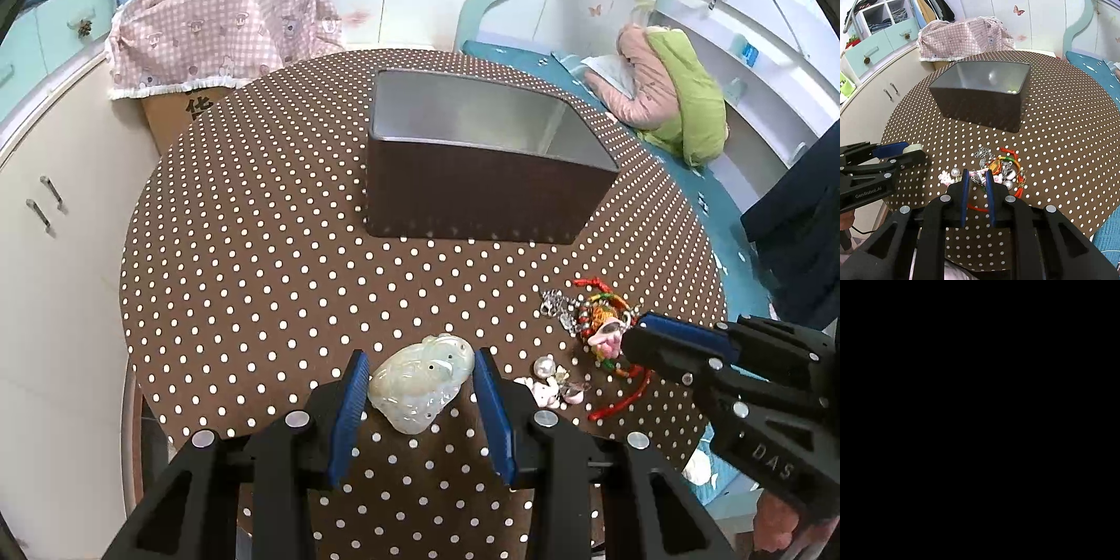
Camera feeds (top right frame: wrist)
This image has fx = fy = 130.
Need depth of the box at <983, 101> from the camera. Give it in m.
0.164 meters
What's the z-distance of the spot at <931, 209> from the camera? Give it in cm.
6.5 centimeters
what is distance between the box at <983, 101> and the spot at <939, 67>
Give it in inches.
44.5 inches
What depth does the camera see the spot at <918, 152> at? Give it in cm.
14.8 centimeters
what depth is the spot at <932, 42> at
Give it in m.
0.808 meters
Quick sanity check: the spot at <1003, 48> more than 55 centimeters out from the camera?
yes
